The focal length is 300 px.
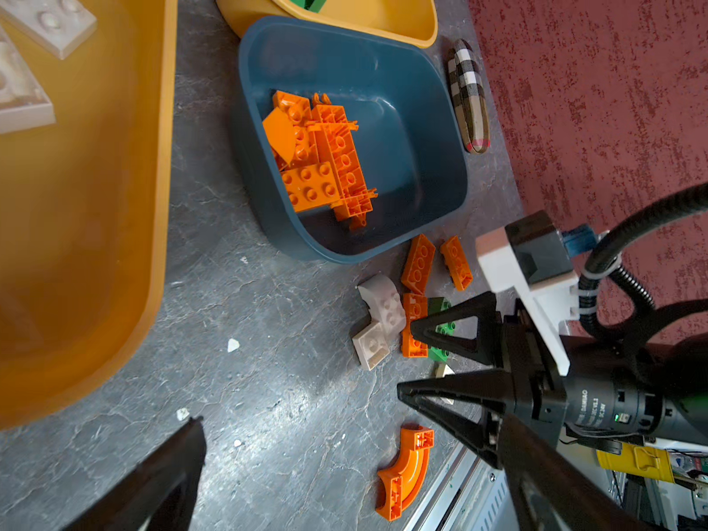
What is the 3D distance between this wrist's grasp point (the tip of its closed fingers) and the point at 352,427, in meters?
0.201

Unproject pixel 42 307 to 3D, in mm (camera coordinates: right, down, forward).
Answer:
(-162, 20, 153)

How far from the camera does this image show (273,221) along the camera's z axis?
0.213m

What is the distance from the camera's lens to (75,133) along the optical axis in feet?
0.554

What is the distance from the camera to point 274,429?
22.8 centimetres

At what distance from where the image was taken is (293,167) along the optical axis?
0.253 meters

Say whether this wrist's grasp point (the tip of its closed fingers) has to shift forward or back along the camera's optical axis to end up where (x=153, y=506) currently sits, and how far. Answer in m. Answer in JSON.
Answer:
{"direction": "back", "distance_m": 0.024}

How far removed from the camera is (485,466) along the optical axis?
397mm

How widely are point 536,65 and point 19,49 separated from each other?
721 mm

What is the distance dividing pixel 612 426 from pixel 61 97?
1.253 feet

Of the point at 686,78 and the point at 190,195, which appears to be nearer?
the point at 190,195

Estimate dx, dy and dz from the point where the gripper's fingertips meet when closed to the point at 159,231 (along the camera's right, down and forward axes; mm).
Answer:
(-90, -65, 42)

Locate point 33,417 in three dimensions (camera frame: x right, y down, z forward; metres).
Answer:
(-0.116, 0.051, 0.106)

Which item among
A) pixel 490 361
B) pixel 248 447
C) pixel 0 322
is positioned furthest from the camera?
pixel 490 361

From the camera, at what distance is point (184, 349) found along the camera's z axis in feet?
0.644

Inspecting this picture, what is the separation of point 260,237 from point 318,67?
0.148m

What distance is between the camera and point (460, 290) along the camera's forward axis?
1.312 ft

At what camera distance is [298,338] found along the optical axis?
0.824ft

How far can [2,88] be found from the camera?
13.7cm

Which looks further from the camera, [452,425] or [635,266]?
[635,266]

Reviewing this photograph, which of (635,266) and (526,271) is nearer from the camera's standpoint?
(526,271)

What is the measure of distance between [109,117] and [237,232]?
0.099 meters

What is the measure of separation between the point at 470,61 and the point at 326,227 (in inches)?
14.09

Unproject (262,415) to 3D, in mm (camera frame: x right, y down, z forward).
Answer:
(-69, 106, 224)

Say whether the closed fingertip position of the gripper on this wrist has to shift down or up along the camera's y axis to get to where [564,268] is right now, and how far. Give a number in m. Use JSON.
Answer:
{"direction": "up", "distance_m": 0.048}

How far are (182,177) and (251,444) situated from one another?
18.5 centimetres

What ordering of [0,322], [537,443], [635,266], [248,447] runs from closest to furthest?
[537,443], [0,322], [248,447], [635,266]
